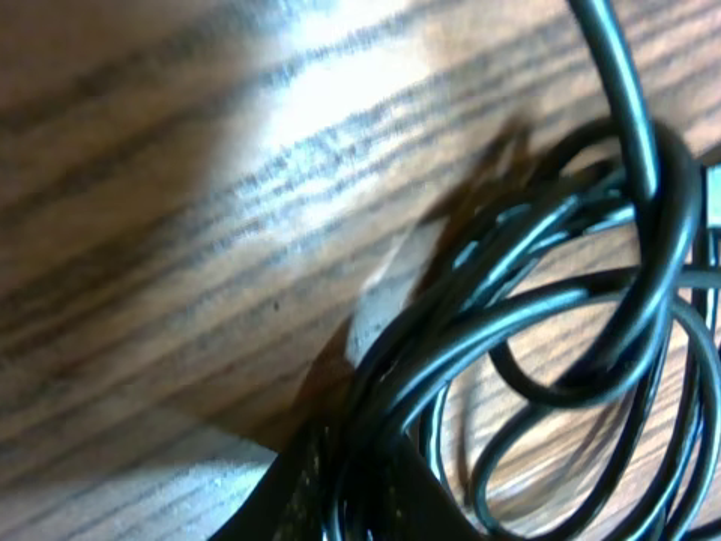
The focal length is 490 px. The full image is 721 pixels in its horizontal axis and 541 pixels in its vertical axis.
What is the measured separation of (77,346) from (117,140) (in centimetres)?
3.0

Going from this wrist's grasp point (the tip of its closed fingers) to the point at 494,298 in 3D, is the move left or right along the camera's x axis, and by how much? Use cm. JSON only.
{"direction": "right", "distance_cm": 2.5}

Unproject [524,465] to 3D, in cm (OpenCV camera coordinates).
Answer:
(4.4, 5.2, 13.1)

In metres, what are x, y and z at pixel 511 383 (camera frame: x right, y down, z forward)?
(0.030, 0.022, 0.097)

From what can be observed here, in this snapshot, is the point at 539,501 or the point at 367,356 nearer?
the point at 367,356

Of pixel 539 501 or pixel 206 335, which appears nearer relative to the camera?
pixel 206 335

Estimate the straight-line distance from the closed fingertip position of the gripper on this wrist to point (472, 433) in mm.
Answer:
35

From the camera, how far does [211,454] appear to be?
0.286 feet

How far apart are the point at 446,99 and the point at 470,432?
7.6 centimetres

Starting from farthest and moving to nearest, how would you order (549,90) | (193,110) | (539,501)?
(539,501) → (549,90) → (193,110)

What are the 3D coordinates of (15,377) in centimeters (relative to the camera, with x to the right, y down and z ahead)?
(-4.9, 1.5, 6.8)

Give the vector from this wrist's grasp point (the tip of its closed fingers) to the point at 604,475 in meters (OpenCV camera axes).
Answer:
(0.073, 0.026, 0.046)

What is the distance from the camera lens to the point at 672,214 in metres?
0.08

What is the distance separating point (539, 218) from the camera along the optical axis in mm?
82

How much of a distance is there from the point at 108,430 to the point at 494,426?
84 millimetres

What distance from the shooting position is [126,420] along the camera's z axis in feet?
0.26

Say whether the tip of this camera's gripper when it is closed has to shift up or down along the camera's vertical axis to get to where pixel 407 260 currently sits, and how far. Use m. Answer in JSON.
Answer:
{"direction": "up", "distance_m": 0.036}

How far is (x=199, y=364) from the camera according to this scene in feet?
0.26

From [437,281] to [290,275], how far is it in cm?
2.7

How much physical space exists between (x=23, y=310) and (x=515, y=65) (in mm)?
83

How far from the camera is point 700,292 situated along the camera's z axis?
0.367 feet

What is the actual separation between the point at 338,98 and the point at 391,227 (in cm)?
2.3

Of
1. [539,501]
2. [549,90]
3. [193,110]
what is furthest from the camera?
[539,501]

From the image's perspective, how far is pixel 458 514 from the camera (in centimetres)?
6.0

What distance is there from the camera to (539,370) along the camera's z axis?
117 millimetres

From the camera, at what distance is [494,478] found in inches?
5.04

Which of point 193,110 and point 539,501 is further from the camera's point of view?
point 539,501
